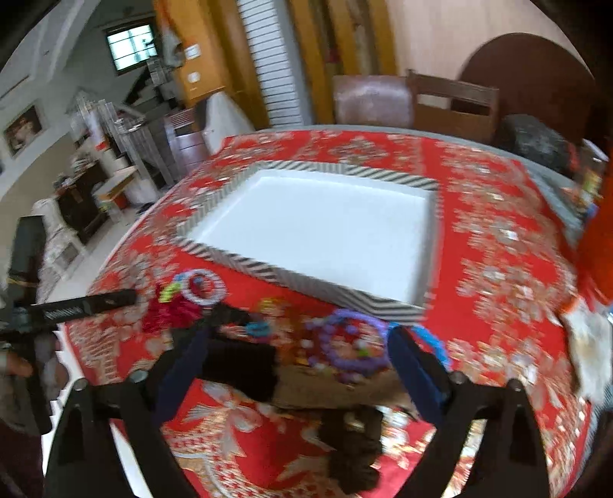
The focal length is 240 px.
Question: Under 20cm from the camera, the spot at x=461, y=188? Reply YES or NO.
Answer: NO.

Question: In this picture, how far from the camera is the spot at x=459, y=127? Tell me briefly.
Answer: About 65cm from the camera.

Question: What's the as-the-crow-flies distance from the spot at x=425, y=444 to the spot at x=459, y=127? Answer in a sentence.
Answer: I get 102cm.

Question: Do you think the spot at x=155, y=183 or the spot at x=345, y=294 is closer to the camera? Answer in a sentence.
Answer: The spot at x=345, y=294 is nearer the lens.

Question: What's the z-distance of the spot at x=434, y=367 from the camera? Tell me briefly.
Answer: Roughly 7cm from the viewpoint.

Question: Give me the depth of the spot at x=425, y=444. Answer in a sentence.
Answer: The spot at x=425, y=444 sits about 12cm away.

Question: From the camera, how far is the spot at x=195, y=383? Answer in a sentence.
Answer: The camera is 20cm from the spot at x=195, y=383.

